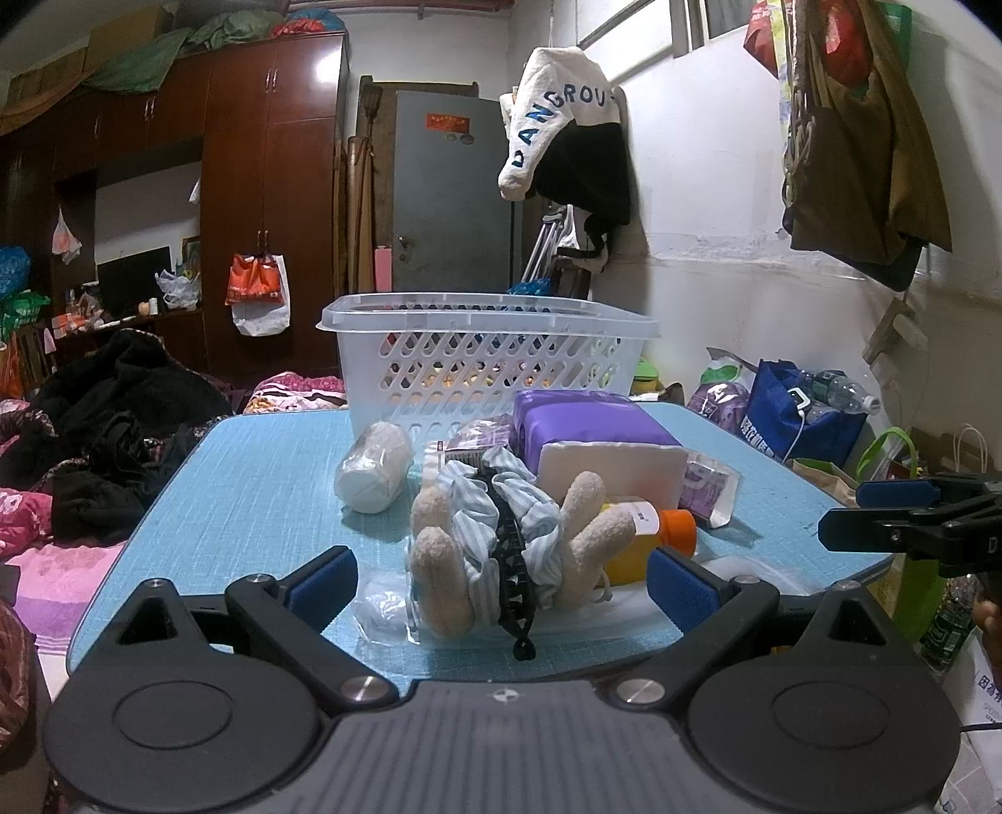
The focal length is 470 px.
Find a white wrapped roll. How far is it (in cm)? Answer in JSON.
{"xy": [374, 467], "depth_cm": 29.7}
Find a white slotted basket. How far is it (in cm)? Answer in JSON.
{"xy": [495, 351], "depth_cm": 35.2}
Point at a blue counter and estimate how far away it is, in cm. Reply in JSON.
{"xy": [263, 476], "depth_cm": 34.7}
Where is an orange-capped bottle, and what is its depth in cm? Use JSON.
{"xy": [658, 533], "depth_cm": 24.6}
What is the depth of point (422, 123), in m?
2.26
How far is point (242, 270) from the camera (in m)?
2.03
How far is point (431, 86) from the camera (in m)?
2.29
